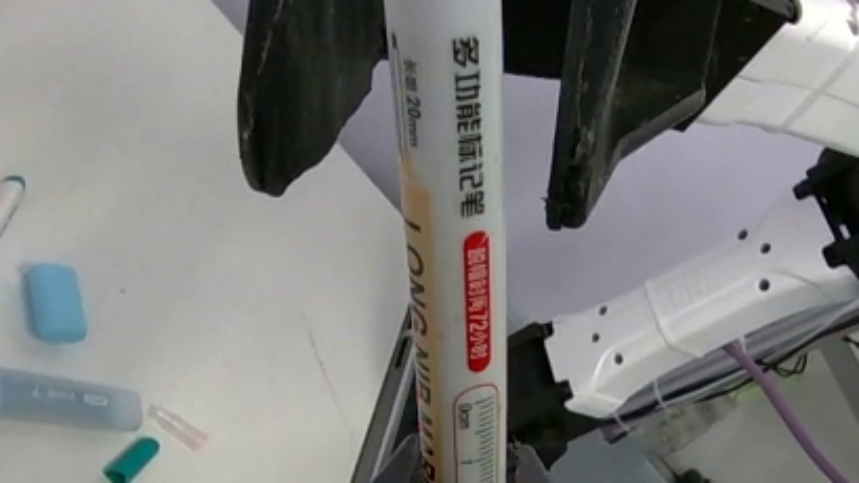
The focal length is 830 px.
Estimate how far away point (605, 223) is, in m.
0.84
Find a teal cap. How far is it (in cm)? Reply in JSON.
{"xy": [143, 450], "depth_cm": 43.2}
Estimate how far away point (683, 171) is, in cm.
79.3
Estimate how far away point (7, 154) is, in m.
0.45
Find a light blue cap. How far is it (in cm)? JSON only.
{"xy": [55, 305], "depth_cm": 41.7}
